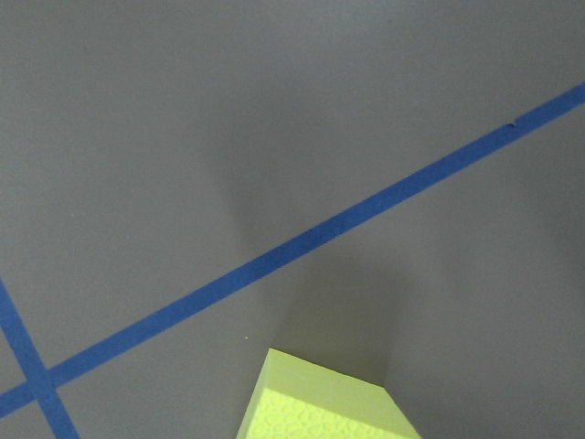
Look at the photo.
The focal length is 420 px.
Q1. Find the distance between point <144, 156> and the camera. Tell me briefly.
A1. 8.4 inches, roughly.

Q2. What's the straight distance from point <144, 156> over to point <430, 63>? Answer in a sentence.
A2. The distance is about 6.1 inches.

Q3. How far is point <360, 192> from point <223, 172>? Tell me briefly.
A3. Approximately 2.8 inches.

